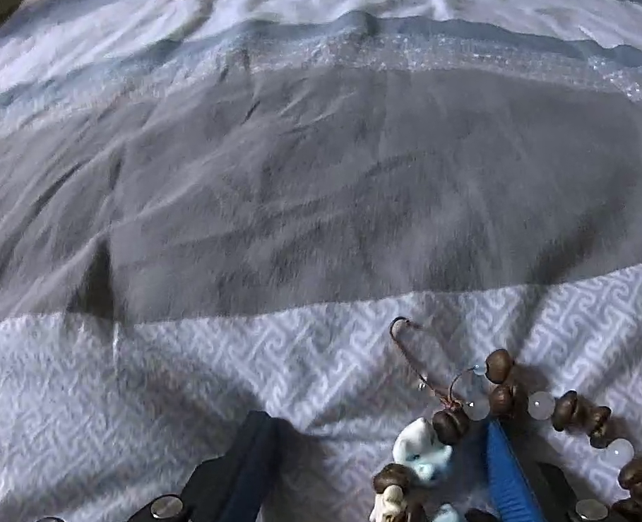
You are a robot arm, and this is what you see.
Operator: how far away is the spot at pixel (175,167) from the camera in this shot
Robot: 16.5 centimeters
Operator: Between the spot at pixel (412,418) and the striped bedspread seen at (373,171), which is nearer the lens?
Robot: the spot at pixel (412,418)
